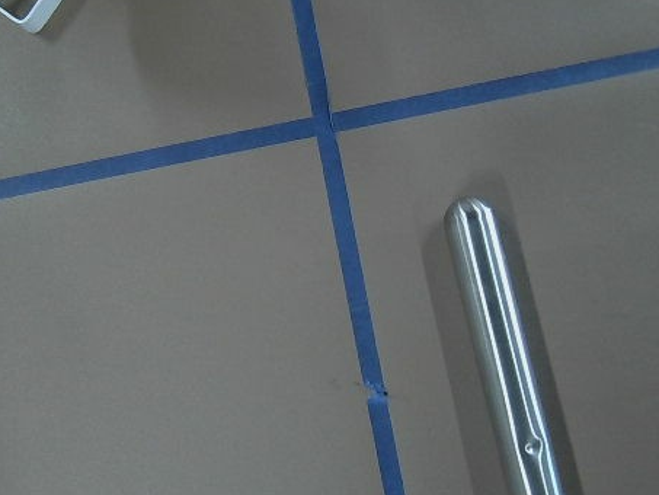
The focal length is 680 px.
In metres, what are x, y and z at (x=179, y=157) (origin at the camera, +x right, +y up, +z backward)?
(-0.076, 0.045, -0.344)

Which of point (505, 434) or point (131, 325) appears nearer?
point (505, 434)

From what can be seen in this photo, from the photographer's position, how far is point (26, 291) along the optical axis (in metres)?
0.343

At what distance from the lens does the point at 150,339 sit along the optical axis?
34.0 centimetres

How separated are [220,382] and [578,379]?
0.177m

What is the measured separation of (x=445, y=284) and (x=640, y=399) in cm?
11.0

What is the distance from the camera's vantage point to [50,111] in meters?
0.348

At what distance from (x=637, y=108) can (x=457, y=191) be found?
0.097 meters

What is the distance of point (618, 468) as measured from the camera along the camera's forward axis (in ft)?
1.077

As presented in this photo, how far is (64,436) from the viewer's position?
1.112 ft

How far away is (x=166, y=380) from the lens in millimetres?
338

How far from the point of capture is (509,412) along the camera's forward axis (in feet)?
1.036

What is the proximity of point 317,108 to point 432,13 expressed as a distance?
0.242ft

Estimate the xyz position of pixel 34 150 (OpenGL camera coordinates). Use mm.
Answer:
(-151, 49, -347)

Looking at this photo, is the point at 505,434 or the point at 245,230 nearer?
the point at 505,434

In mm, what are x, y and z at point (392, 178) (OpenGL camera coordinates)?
(31, 34, -340)

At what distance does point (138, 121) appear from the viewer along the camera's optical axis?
34.6cm

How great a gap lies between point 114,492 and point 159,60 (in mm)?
220

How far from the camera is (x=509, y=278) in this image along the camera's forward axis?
1.064 feet

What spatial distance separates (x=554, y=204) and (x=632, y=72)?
75mm
